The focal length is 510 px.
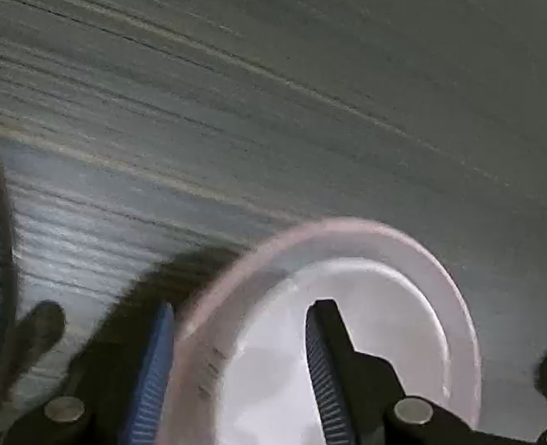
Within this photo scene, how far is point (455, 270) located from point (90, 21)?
0.268m

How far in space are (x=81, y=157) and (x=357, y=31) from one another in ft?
0.627

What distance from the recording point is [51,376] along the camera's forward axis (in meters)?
0.199

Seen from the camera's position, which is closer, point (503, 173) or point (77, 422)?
point (77, 422)

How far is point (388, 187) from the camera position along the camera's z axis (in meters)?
0.305

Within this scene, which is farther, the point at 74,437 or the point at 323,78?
the point at 323,78

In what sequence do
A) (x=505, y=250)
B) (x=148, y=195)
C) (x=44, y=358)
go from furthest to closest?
(x=505, y=250) → (x=148, y=195) → (x=44, y=358)

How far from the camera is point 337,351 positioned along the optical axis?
0.101 m

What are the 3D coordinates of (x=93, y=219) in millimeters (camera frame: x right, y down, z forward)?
(-77, 0, 215)

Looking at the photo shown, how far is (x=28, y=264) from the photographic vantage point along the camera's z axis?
0.199 m

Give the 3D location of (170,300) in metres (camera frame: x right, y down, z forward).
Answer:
(-0.046, 0.036, 0.230)

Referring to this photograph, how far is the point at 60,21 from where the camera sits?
21.4 centimetres

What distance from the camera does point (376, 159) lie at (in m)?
0.302

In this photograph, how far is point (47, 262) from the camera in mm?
203

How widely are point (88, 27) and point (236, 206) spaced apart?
0.113m

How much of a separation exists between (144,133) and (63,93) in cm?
4.2

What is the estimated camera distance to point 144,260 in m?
0.225
